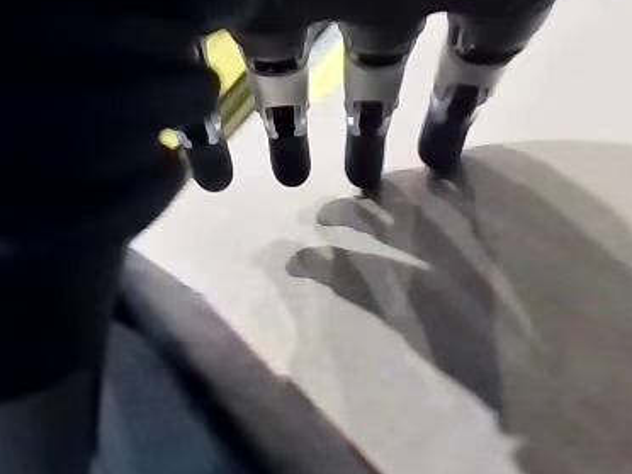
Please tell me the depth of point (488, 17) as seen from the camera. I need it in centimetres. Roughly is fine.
11 cm
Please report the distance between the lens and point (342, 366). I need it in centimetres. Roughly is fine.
15 cm
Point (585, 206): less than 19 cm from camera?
Yes
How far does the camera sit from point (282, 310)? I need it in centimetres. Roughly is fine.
17 cm
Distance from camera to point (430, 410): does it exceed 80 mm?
Yes
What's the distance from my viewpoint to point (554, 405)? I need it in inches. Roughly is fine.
5 in
